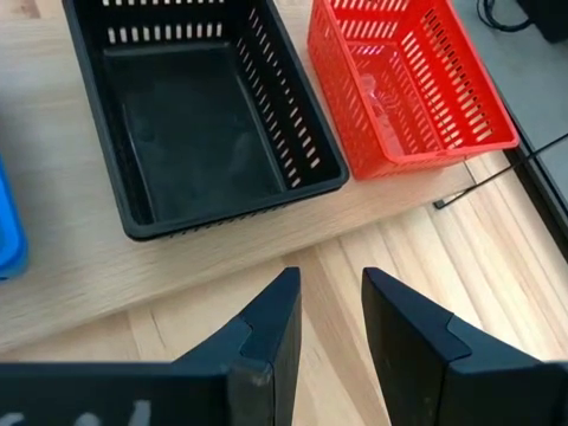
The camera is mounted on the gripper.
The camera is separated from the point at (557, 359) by 324 millimeters.
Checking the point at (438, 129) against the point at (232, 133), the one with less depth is the point at (232, 133).
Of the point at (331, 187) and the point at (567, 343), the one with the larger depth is the point at (567, 343).
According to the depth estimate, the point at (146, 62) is 261 millimeters from the camera.
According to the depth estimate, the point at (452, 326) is 69 millimeters from the camera.
